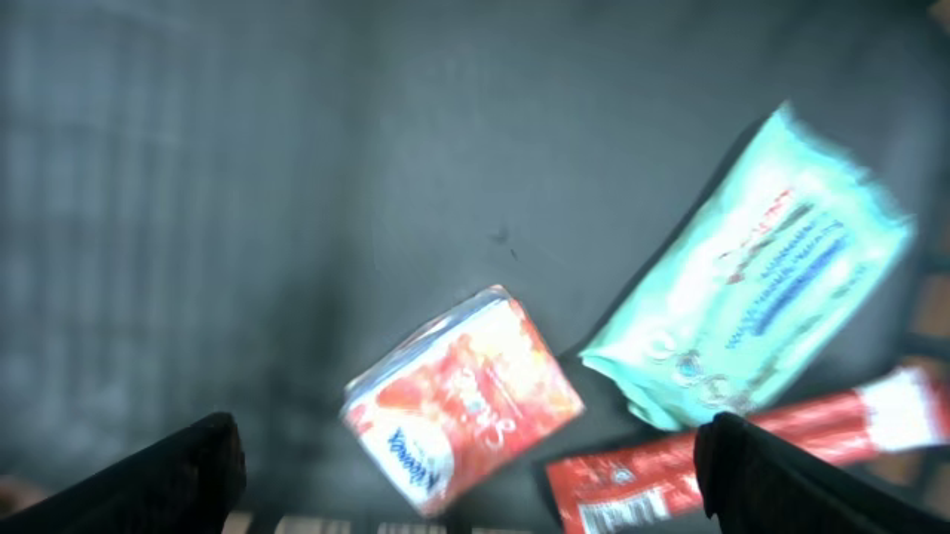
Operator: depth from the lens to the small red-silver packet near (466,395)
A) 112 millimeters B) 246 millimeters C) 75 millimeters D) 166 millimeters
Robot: D
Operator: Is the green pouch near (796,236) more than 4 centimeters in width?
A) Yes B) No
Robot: A
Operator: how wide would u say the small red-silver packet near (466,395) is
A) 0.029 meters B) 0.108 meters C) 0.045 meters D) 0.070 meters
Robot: D
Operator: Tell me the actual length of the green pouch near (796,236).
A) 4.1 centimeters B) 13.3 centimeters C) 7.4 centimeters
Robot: B
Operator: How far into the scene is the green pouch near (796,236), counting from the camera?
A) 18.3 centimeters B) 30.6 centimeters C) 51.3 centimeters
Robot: A
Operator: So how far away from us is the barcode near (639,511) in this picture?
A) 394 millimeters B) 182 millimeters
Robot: B
